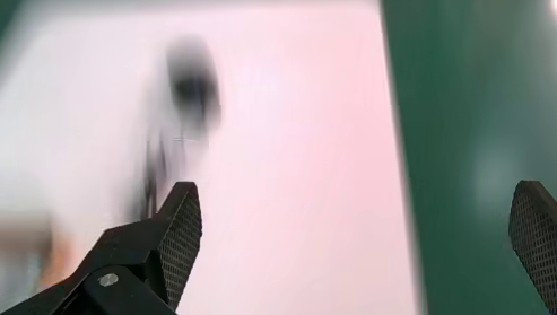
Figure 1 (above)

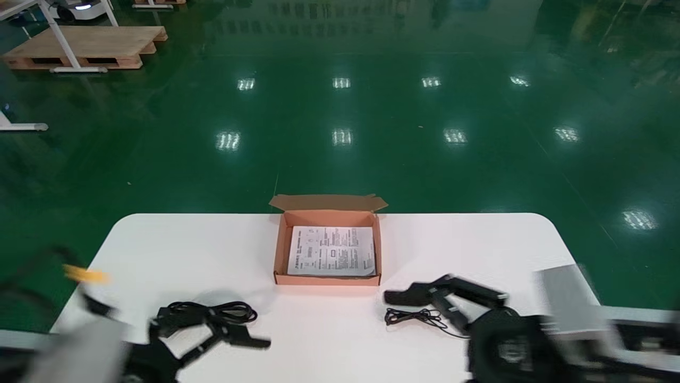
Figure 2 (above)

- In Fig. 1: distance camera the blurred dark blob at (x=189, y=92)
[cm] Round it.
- 43 cm
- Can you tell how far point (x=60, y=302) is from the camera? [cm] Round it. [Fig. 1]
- 11 cm
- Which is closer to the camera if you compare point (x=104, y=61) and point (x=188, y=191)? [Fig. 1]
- point (x=188, y=191)
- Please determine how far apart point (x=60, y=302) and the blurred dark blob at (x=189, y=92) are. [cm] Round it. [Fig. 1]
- 34 cm
